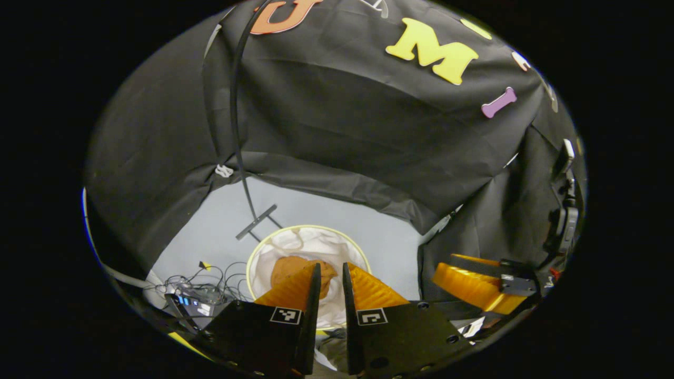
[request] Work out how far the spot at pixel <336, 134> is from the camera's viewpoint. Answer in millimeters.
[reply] The depth of the spot at pixel <336, 134> is 774 millimeters.
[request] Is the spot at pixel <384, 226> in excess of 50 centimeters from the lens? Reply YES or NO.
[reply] YES
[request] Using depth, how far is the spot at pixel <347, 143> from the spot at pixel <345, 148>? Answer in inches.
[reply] The real-world distance between the spot at pixel <347, 143> and the spot at pixel <345, 148> is approximately 1.3 inches.
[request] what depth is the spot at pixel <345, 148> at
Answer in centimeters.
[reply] The spot at pixel <345, 148> lies at roughly 84.4 centimeters from the camera.
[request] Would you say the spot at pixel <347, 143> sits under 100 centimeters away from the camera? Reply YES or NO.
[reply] YES
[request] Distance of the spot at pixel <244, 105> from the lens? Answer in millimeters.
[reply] Relative to the camera, the spot at pixel <244, 105> sits at a depth of 653 millimeters.
